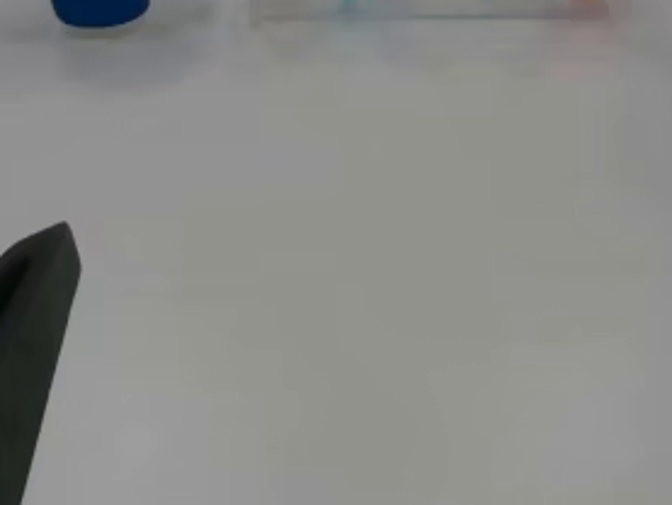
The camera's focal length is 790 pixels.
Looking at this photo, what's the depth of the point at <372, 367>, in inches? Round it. 11
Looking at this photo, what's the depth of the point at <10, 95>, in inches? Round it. 17
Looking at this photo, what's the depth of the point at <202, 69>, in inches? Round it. 18
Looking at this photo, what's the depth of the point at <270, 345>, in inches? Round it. 12
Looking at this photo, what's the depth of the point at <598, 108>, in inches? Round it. 17
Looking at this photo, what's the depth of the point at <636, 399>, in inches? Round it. 11
